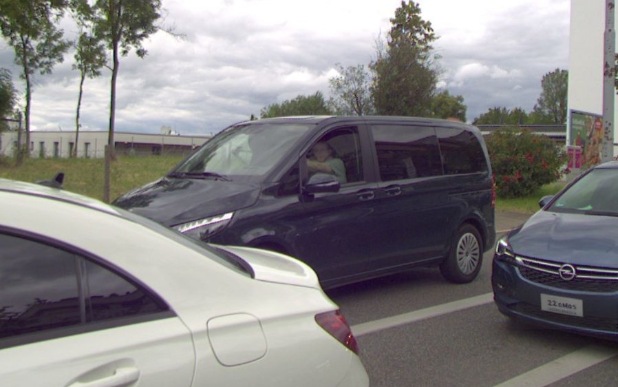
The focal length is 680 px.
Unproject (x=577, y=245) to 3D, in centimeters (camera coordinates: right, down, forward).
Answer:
(208, 38, 556)

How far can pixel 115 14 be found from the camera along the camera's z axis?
3394 centimetres

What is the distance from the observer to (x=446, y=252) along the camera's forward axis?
7.84 metres

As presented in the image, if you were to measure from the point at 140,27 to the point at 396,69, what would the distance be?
3197cm

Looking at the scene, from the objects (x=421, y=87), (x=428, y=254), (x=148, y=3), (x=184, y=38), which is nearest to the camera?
(x=428, y=254)

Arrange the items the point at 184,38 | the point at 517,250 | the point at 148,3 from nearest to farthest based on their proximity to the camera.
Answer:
the point at 517,250
the point at 148,3
the point at 184,38

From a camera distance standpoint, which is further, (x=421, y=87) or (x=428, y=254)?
(x=421, y=87)

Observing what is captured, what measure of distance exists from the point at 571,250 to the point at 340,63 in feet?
182

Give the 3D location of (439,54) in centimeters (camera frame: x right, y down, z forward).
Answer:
(1234, -1278, 6574)

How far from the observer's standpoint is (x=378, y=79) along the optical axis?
201ft

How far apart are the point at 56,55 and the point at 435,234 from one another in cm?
3416

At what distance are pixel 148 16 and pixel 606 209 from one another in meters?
27.3

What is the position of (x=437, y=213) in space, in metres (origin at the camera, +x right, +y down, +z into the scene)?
(1.37, 0.20, 7.56)

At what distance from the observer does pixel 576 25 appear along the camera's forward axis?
76042 millimetres

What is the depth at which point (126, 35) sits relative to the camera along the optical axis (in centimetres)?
3092

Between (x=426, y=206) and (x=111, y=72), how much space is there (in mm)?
27483

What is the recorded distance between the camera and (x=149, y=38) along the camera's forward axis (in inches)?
1326

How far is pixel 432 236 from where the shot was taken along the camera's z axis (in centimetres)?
754

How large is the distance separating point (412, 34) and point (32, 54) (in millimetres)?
38201

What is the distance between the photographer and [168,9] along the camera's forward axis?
33.2 meters

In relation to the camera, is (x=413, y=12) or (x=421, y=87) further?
(x=413, y=12)

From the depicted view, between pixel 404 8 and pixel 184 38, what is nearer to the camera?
pixel 184 38

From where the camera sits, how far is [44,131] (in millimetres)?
65532
